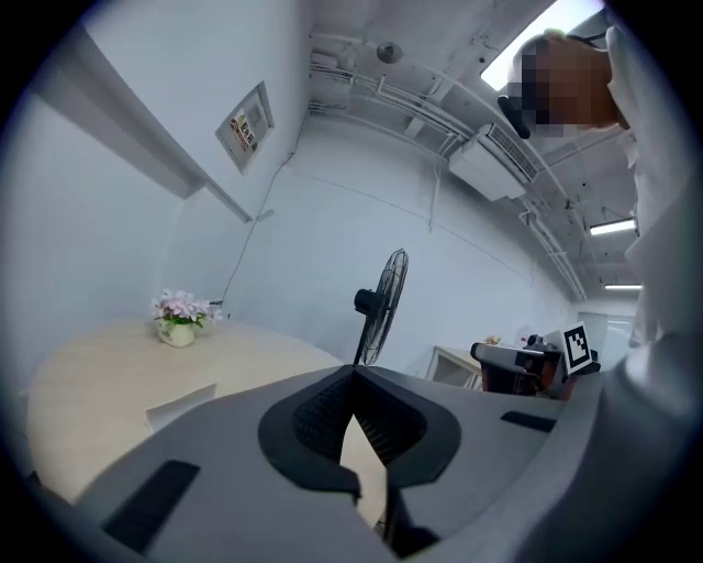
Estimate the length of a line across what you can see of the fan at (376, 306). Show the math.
Actual size ≈ 27.2 cm
Opposite edges: (355, 299), (394, 312)
Size in pixels = √((394 − 355)² + (312 − 299)²) = 41 px
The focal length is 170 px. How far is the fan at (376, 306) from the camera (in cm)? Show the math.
Depth = focal length × actual size / size in pixels = 170 × 27.2 / 41 = 112.8 cm
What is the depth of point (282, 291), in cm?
154.5
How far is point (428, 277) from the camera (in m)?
1.79
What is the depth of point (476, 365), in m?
1.25
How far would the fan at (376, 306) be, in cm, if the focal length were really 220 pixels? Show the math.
Depth = focal length × actual size / size in pixels = 220 × 27.2 / 41 = 146.0 cm
